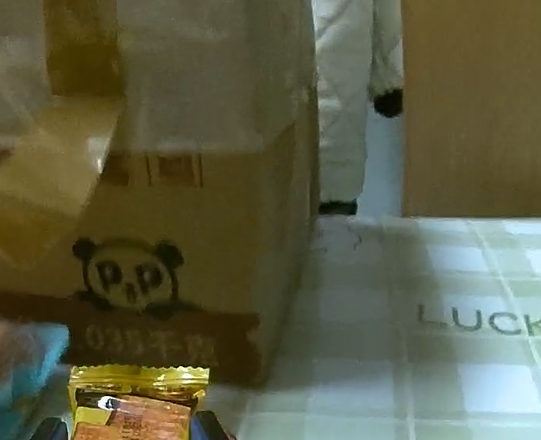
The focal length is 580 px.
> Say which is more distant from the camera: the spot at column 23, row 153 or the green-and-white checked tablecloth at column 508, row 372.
The green-and-white checked tablecloth at column 508, row 372.
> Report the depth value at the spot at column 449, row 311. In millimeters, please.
294 mm.
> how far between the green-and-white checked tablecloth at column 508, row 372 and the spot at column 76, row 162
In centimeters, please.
20 cm.
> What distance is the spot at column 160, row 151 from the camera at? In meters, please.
0.21 m.
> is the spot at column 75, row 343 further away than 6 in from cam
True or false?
True.
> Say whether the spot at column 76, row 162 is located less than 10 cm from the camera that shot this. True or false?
False.
